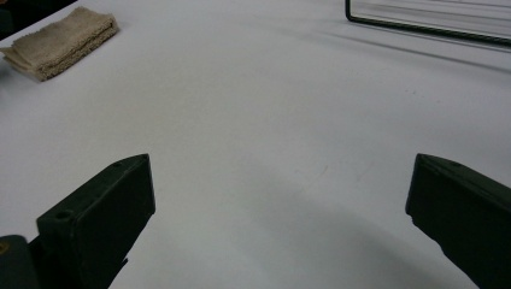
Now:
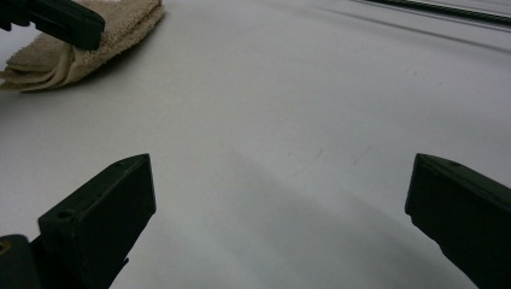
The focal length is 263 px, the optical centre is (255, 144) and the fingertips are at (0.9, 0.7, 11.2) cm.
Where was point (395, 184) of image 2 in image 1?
[397, 199]
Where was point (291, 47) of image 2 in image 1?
[295, 69]
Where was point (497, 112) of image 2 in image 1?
[496, 128]
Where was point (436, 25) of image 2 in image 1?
[434, 47]
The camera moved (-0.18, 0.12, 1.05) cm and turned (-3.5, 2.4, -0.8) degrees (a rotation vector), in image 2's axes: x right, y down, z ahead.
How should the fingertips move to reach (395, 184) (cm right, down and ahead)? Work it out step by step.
Same point in image 1: (397, 199)
Lens distortion: small
Corrected for the turn = (397, 199) rotated by (3.5, -2.4, 0.8) degrees = (381, 183)
Disparity in x = 381 - 395 = -14 px
Pixels from centre = 381 - 255 = 126 px
Depth = (focal length * move right - pixels from centre * move ahead) / disparity = (263 * (-0.18) - 126 * 1.05) / (-14) = (-47.34 - 132.3) / (-14) = -179.64 / (-14) = 12.8 cm
Right of the camera = (x - centre x) * depth / focal length = (395 - 255) * 12.8 / 263 = 6.8 cm
Down from the camera = (y - centre y) * depth / focal length = (184 - 144) * 12.8 / 263 = 1.9 cm
From the fingertips = (right, down, depth) - fingertips = (6.8, 1.9, 12.8) - (0.9, 0.7, 11.2) = (5.9, 1.2, 1.6) cm
Would closing now pinch that exact spot? no
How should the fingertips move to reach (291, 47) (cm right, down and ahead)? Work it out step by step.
Same point in image 1: (295, 69)
Lens distortion: small
Corrected for the turn = (295, 69) rotated by (3.5, -2.4, 0.8) degrees = (286, 52)
Disparity in x = 286 - 291 = -5 px, too small to triangulate
Depth by eye ≈ 20.4 cm
Right of the camera = (x - centre x) * depth / focal length = (291 - 255) * 20.4 / 263 = 2.8 cm
Down from the camera = (y - centre y) * depth / focal length = (47 - 144) * 20.4 / 263 = -7.5 cm
From the fingertips = (right, down, depth) - fingertips = (2.8, -7.5, 20.4) - (0.9, 0.7, 11.2) = (1.9, -8.2, 9.2) cm
Would closing now pinch that exact spot? no
